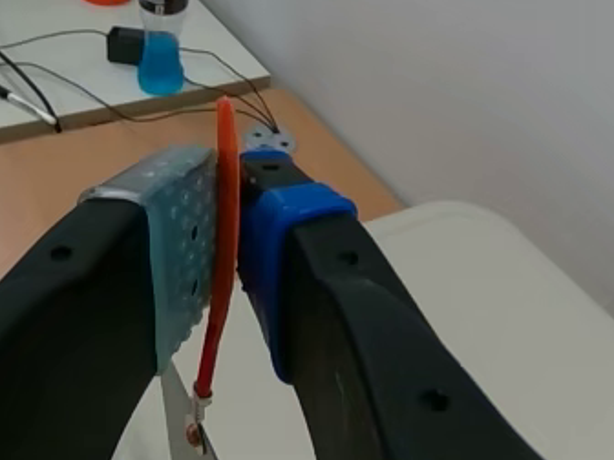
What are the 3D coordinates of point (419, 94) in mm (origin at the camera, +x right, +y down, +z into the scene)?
(139, -170, 882)

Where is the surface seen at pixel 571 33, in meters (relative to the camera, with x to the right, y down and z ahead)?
(0.253, -0.189, 0.673)

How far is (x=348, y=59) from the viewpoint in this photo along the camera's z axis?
0.98m

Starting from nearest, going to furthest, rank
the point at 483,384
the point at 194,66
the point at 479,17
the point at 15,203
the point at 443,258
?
the point at 483,384 < the point at 443,258 < the point at 479,17 < the point at 15,203 < the point at 194,66

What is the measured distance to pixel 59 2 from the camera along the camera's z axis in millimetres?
1205

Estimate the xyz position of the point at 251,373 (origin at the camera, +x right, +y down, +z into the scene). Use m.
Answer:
(-0.037, 0.093, 0.478)

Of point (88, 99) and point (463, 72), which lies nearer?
point (463, 72)

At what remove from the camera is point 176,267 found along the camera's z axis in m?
0.11

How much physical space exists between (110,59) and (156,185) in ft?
3.47

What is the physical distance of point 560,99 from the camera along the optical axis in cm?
71.0

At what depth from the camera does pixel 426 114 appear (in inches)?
34.77

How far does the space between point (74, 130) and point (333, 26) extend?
0.39m

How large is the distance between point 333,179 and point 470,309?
0.46 meters

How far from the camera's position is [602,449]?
18.75 inches

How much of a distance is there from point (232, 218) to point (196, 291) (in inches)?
0.54

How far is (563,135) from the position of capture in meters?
0.72

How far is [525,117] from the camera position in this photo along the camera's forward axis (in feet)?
2.47

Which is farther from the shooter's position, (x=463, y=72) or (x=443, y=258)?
(x=463, y=72)

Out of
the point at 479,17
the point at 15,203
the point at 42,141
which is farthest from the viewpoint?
the point at 42,141

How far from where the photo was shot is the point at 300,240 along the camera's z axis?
0.10 meters

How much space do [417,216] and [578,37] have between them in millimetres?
244

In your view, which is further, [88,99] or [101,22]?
[101,22]

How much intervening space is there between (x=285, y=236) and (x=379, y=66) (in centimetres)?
86.3
